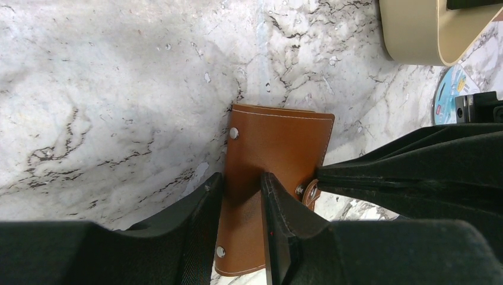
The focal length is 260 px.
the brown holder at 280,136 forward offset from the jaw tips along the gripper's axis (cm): 1.8
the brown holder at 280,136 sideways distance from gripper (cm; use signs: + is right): +2.3
